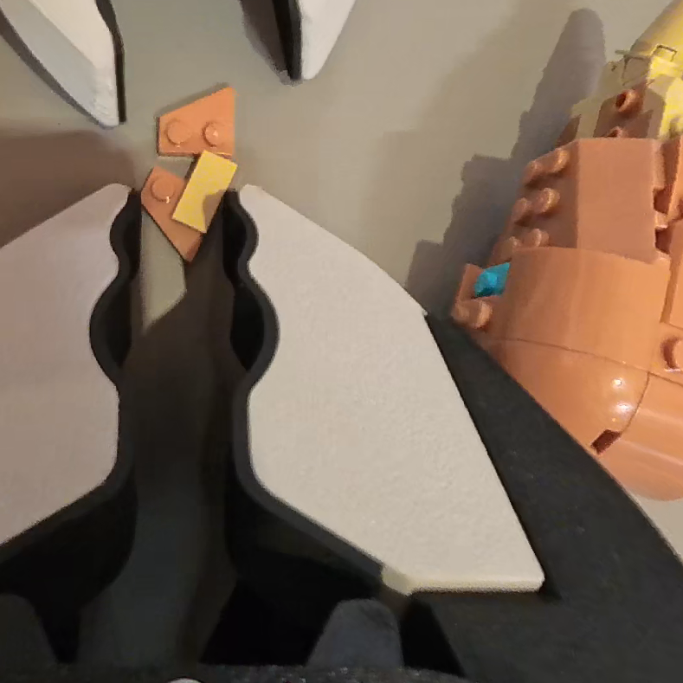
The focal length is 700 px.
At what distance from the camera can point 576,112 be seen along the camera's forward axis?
0.525 feet

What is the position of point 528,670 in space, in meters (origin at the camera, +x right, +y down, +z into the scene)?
(0.014, 0.026, 0.067)

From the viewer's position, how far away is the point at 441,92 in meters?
0.16

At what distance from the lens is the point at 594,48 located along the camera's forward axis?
17.4cm

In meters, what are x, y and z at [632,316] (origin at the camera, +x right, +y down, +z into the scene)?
(0.041, -0.006, 0.117)

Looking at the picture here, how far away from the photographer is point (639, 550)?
79 millimetres

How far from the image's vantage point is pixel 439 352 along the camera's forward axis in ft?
0.32

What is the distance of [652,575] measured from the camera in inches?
3.03

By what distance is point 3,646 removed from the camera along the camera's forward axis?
57mm

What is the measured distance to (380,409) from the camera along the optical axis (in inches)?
3.40

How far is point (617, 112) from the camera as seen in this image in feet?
0.46
